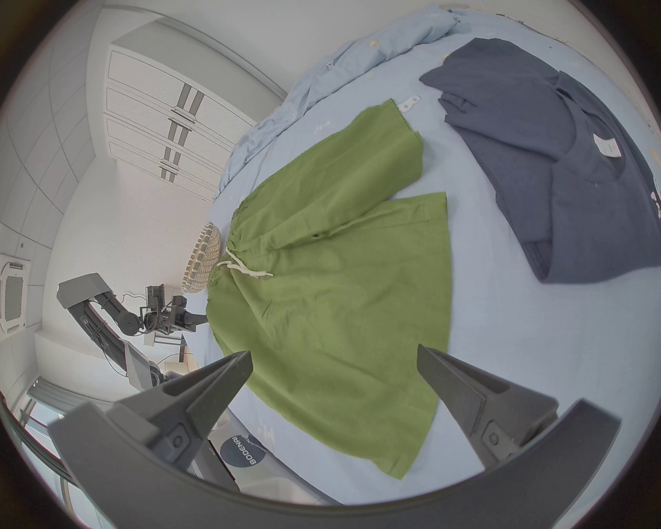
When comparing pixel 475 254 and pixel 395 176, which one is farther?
pixel 395 176

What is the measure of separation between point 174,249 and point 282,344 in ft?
10.220

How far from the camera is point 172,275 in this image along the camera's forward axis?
246.4cm

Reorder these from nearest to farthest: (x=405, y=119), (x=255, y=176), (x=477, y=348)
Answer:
1. (x=477, y=348)
2. (x=405, y=119)
3. (x=255, y=176)

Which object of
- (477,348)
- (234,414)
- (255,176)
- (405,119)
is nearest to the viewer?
(477,348)

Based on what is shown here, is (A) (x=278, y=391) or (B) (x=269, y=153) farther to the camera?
(B) (x=269, y=153)

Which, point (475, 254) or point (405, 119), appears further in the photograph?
point (405, 119)

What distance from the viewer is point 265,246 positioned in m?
0.287

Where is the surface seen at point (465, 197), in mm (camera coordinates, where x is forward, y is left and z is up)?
(138, -129, 64)

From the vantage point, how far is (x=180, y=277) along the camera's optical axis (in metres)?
2.570

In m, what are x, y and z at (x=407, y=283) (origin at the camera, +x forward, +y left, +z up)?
(0.149, -0.069, -0.016)

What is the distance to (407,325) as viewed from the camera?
0.140m

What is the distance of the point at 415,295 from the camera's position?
0.142 meters

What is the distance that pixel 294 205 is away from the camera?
264 mm

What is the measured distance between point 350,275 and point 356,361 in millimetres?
87

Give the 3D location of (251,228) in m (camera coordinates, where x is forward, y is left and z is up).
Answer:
(0.322, 0.150, 0.071)

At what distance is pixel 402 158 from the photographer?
0.157 metres

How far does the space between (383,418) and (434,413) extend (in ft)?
0.141

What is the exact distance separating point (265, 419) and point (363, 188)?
34.7cm

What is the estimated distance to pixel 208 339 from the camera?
435mm

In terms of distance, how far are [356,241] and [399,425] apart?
183 mm

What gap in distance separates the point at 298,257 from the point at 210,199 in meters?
2.531

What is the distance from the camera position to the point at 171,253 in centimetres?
224.8
